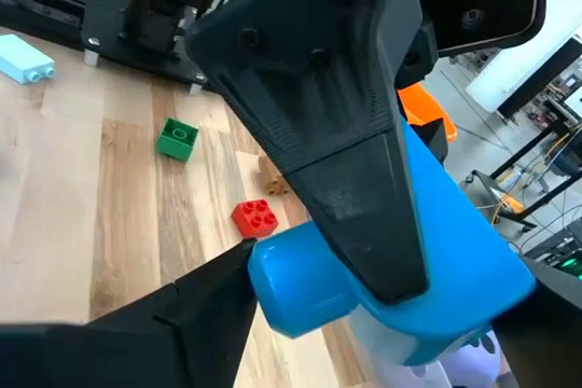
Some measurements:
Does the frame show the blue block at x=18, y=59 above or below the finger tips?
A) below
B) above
B
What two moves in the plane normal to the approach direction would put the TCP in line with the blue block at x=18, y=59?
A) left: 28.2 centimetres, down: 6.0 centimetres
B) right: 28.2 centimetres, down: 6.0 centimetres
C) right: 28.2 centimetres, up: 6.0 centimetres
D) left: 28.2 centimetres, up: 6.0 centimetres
D
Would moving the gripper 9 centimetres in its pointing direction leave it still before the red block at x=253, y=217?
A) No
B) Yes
B
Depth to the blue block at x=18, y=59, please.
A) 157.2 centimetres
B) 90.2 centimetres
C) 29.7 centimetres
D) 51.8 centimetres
C
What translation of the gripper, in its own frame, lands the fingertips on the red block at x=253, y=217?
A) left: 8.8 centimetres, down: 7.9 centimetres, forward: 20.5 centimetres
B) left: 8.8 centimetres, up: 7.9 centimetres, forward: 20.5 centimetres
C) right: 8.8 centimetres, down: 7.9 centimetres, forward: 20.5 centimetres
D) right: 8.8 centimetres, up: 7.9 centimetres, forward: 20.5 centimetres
A
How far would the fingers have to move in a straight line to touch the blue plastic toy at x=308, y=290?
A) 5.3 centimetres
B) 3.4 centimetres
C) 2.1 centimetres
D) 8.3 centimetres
B
